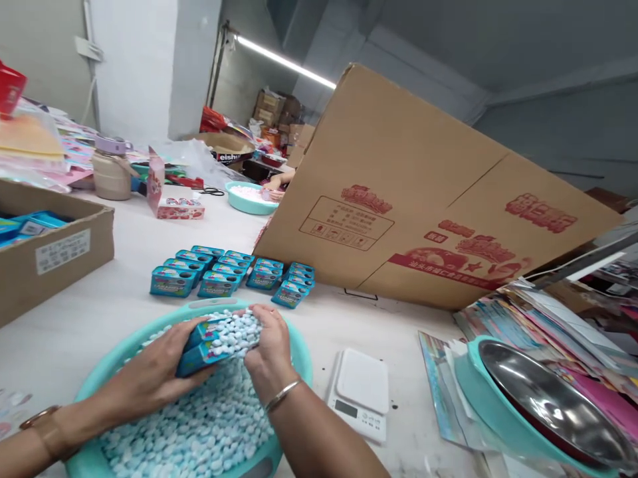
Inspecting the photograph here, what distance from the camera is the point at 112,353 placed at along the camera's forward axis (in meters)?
0.306

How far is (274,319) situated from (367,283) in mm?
519

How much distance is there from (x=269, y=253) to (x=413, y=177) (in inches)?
19.91

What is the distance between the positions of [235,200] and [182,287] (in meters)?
0.664

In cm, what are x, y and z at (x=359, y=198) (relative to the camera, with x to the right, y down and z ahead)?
(10.6, -14.0, 54.1)

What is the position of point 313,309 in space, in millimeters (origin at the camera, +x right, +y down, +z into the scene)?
(-16, 291, 645)

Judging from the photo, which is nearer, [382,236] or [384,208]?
[384,208]

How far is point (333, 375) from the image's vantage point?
48.1 centimetres

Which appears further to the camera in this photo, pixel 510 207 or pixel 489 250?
pixel 489 250

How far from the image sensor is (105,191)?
2.439ft

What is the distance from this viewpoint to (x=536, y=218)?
23.17 inches

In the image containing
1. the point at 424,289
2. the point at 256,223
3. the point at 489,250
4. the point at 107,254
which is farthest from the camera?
the point at 256,223

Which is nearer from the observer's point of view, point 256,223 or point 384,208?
point 384,208

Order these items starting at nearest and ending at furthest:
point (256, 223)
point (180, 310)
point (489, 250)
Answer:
point (180, 310) < point (489, 250) < point (256, 223)

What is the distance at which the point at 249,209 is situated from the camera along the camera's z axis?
101.5cm

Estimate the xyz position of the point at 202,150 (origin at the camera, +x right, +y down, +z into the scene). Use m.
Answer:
(-0.649, -0.658, 1.181)

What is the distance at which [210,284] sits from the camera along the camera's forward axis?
52.0 centimetres

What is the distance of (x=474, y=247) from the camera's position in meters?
0.663

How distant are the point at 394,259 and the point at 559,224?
20.15 inches

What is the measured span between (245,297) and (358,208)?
1.512 feet

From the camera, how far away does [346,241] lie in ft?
2.110

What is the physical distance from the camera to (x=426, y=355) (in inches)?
26.22

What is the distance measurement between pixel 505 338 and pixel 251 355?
2.917ft
